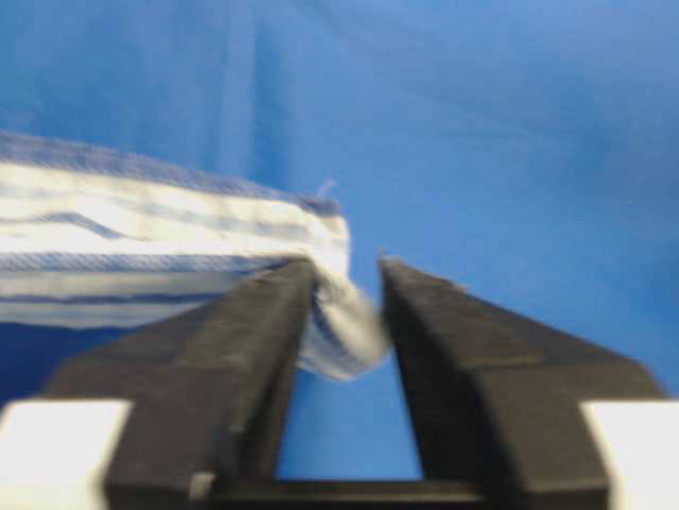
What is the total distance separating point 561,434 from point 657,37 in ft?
1.162

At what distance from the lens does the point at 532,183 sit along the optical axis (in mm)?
301

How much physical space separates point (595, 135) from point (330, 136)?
133 mm

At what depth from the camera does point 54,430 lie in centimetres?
7.1

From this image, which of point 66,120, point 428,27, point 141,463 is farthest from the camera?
point 428,27

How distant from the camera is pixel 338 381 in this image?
24.3 centimetres

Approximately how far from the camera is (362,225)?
0.271 m

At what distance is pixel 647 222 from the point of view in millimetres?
311

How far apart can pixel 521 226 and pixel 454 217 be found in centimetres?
3.1

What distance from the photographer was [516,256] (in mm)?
285

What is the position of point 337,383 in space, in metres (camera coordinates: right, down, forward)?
(0.004, 0.048, 0.243)

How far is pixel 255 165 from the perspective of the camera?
10.52 inches

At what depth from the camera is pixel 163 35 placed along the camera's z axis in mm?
279

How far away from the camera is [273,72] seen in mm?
287

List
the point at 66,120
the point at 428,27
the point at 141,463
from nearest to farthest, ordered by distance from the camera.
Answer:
the point at 141,463 < the point at 66,120 < the point at 428,27

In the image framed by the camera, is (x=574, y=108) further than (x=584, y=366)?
Yes

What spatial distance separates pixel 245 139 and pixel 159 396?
0.665 feet

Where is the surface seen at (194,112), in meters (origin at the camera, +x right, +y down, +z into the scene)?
(-0.053, -0.055, 0.269)

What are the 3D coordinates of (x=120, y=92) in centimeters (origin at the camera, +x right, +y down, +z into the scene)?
(-8.1, -6.2, 26.4)

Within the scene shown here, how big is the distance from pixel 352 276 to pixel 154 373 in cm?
18.1

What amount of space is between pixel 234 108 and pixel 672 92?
0.229 meters

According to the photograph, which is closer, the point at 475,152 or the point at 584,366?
the point at 584,366
